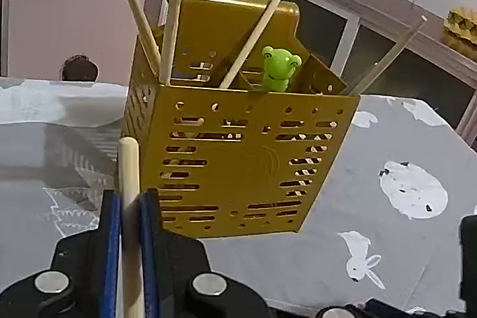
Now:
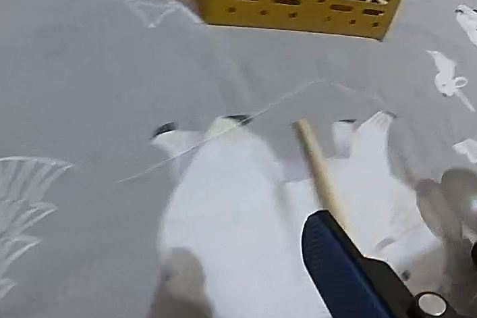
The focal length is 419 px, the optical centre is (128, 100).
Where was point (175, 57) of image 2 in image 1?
hidden
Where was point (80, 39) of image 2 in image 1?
[12, 263]
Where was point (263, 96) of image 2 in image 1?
hidden
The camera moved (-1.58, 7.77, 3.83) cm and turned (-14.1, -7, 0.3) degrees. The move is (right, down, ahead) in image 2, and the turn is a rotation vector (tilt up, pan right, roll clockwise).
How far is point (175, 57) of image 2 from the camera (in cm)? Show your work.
Same point in image 1: hidden, so can't triangulate
Estimated depth ~ 23.9 cm
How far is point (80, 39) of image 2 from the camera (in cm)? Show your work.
Same point in image 1: (12, 263)
Lens distortion: too large to triangulate
Estimated depth ~ 24.2 cm
